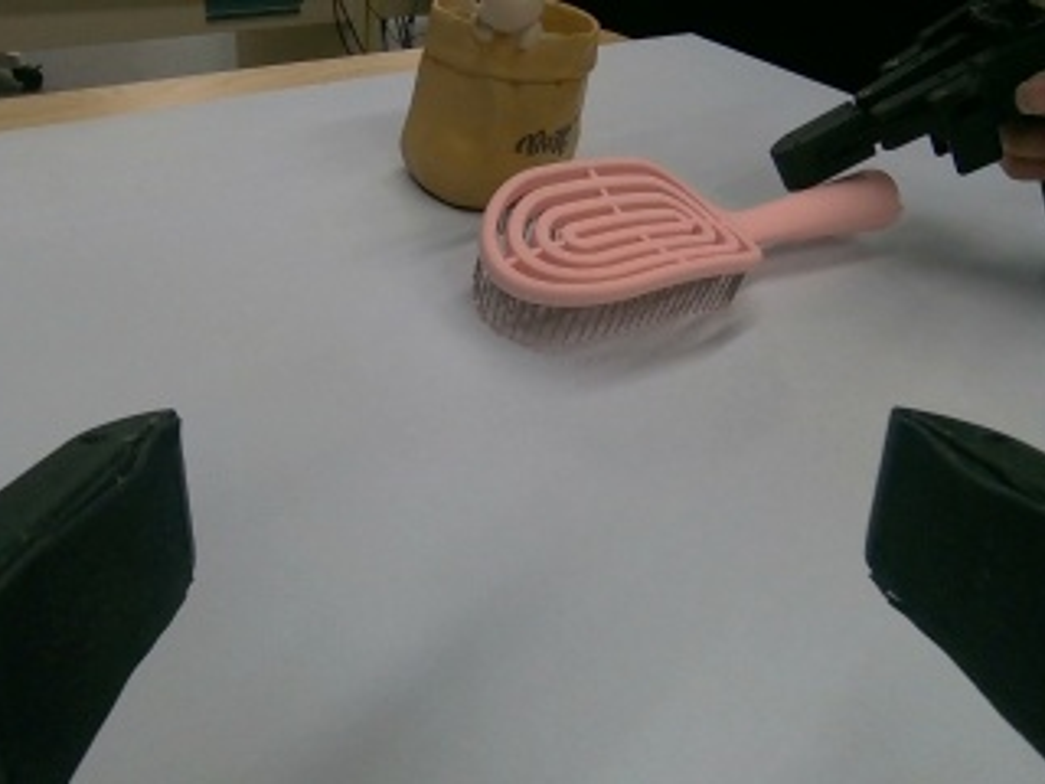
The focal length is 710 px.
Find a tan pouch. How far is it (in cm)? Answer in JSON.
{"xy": [498, 89], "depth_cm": 29.4}
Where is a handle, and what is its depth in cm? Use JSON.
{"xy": [850, 204], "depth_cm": 32.5}
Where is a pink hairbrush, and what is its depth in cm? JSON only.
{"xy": [615, 253], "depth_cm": 25.1}
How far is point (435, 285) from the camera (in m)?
0.28
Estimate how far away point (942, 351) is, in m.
0.29
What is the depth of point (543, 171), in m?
0.28
